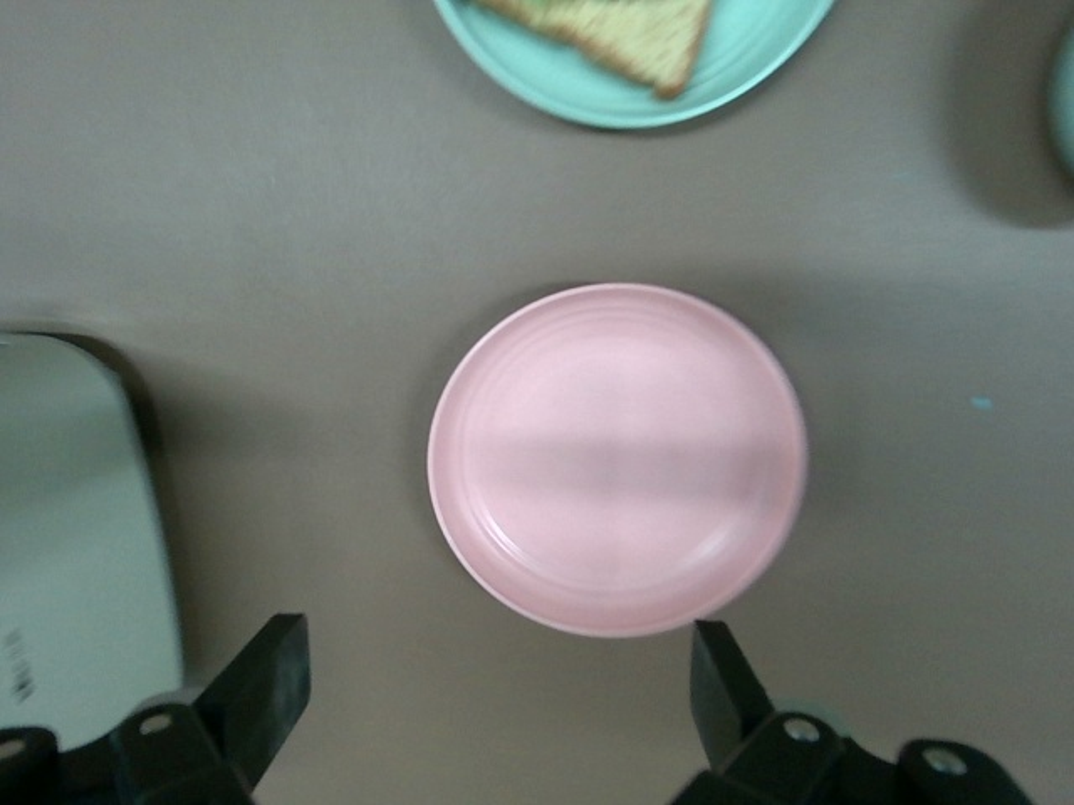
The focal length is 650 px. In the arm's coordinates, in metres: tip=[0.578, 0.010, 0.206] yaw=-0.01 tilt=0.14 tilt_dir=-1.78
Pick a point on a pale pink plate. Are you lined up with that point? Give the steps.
Pale pink plate: at (616, 443)
Spot straight below the gripper: (533, 441)
Offset right in the picture ≈ 0.046 m
Offset up in the picture ≈ -0.002 m
Picture right, in the arm's axes = (cos(yaw), sin(yaw)) = (cos(-0.01), sin(-0.01)) = (1.000, -0.010)
Picture up, in the arm's axes = (-sin(yaw), cos(yaw)) = (0.010, 1.000)
Move = offset right × picture right + offset up × picture up = 0.046 × (1.000, -0.010) + (-0.002) × (0.010, 1.000) = (0.046, -0.002) m
Goal = tip + move = (0.578, 0.010) + (0.046, -0.002) = (0.624, 0.008) m
Distance to move = √(0.046² + (-0.002)²) = 0.046 m
Lined up (within 0.02 m)? 0.046 ≥ 0.02, so no
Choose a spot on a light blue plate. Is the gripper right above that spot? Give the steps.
Light blue plate: at (755, 34)
Spot straight below the gripper: (533, 441)
Offset right in the picture ≈ 0.107 m
Offset up in the picture ≈ 0.198 m
Picture right, in the arm's axes = (cos(yaw), sin(yaw)) = (cos(-0.01), sin(-0.01)) = (1.000, -0.010)
Picture up, in the arm's axes = (-sin(yaw), cos(yaw)) = (0.010, 1.000)
Move = offset right × picture right + offset up × picture up = 0.107 × (1.000, -0.010) + 0.198 × (0.010, 1.000) = (0.109, 0.197) m
Goal = tip + move = (0.578, 0.010) + (0.109, 0.197) = (0.687, 0.207) m
Distance to move = √(0.109² + 0.197²) = 0.225 m
Lined up (within 0.02 m)? 0.225 ≥ 0.02, so no
